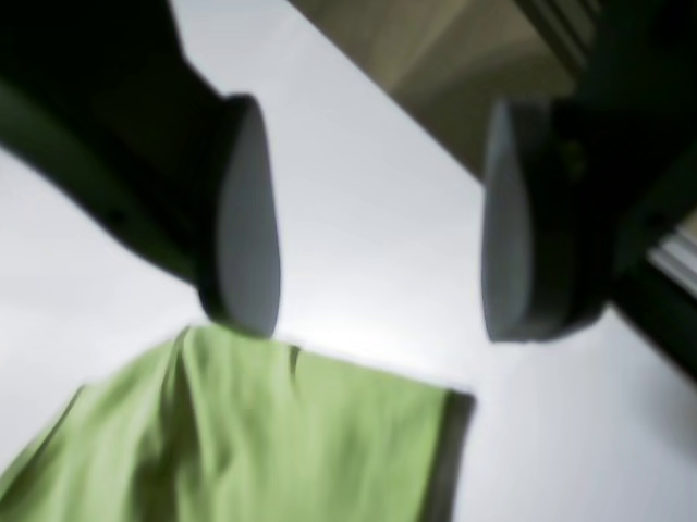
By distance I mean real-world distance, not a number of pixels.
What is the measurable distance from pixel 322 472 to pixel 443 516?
0.039 m

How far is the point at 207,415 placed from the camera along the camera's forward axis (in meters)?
0.204

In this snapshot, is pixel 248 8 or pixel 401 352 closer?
pixel 401 352

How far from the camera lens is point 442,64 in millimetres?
1504

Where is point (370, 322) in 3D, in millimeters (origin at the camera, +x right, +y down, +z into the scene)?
(7, 19, 179)

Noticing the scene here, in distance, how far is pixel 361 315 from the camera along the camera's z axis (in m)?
0.183

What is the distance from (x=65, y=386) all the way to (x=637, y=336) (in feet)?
0.905

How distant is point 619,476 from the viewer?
116 millimetres

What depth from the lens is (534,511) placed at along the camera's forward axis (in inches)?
4.90

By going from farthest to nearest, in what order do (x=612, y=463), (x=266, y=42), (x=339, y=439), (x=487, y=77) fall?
(x=487, y=77) → (x=266, y=42) → (x=339, y=439) → (x=612, y=463)

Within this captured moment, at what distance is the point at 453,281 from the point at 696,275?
0.751 metres

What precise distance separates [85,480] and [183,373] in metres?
0.072

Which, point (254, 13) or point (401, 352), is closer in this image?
point (401, 352)

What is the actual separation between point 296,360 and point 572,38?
69.8 centimetres

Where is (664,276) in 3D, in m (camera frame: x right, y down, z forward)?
(0.447, 0.022, 0.799)

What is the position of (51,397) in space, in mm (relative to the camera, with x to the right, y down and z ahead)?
(-150, 69, 309)

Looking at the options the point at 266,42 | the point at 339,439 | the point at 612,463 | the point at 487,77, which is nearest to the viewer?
the point at 612,463

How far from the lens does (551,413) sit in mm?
129

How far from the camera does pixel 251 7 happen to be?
340 millimetres

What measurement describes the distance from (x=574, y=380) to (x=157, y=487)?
0.147 m

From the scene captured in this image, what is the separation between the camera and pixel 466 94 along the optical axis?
1413 mm

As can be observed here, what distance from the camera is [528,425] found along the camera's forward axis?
0.132 meters

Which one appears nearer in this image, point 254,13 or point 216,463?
point 216,463
